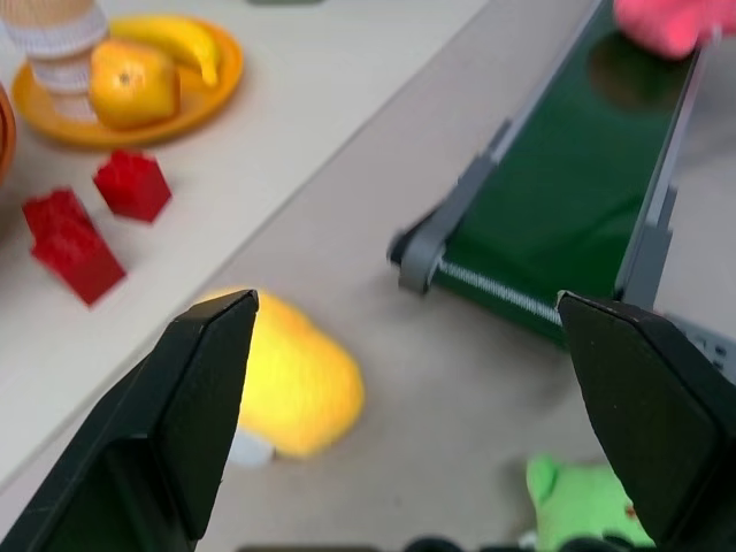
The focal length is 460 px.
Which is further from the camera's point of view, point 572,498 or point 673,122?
point 673,122

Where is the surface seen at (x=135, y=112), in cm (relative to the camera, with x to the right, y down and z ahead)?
(-17.0, -12.2, 33.0)

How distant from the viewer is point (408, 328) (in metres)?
0.270

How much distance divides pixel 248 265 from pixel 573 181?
0.205 metres

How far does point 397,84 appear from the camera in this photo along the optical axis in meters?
0.428

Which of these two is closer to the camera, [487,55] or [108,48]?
[108,48]

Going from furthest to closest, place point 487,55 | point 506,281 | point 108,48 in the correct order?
1. point 487,55
2. point 108,48
3. point 506,281

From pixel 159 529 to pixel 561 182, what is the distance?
255 millimetres

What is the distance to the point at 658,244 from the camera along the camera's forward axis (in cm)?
22.7

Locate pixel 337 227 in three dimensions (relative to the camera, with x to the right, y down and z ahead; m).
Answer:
(-0.021, -0.036, 0.320)

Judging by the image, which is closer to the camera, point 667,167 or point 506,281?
point 506,281

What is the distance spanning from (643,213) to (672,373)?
0.692 ft

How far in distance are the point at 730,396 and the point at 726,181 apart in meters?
0.380

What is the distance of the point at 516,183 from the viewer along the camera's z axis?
0.256 metres

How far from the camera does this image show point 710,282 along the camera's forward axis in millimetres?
295

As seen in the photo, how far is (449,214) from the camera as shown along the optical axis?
0.236m

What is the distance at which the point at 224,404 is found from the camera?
0.264 ft

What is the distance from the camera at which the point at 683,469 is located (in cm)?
6.5

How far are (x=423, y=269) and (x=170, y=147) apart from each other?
256mm

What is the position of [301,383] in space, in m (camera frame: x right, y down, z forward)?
(-0.030, 0.048, 0.207)

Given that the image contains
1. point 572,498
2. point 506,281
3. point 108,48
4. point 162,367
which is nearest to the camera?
point 162,367

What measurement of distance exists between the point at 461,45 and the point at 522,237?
32.9cm

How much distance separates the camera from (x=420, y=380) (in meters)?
0.251
